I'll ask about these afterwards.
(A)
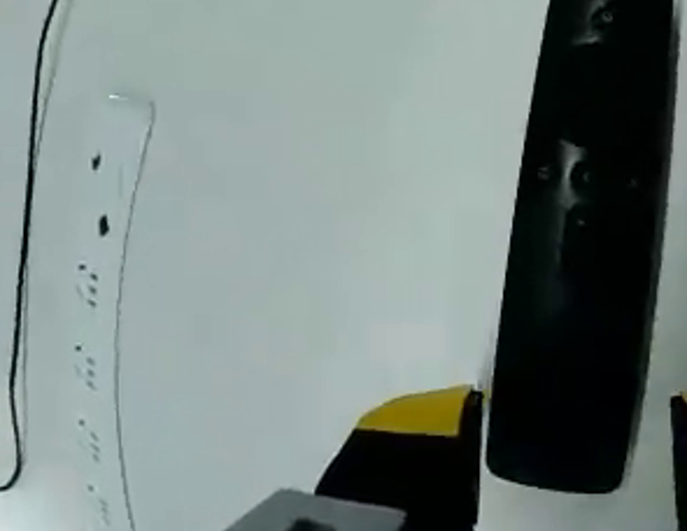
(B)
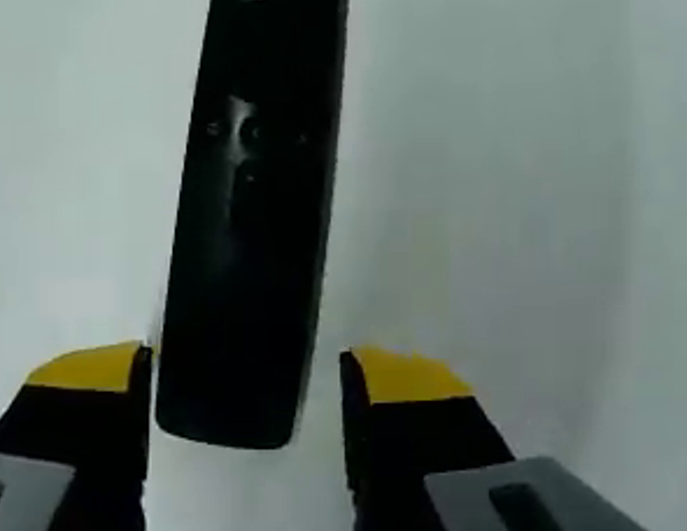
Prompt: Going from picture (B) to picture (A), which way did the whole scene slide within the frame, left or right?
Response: right

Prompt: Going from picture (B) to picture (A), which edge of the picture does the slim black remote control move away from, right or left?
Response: left

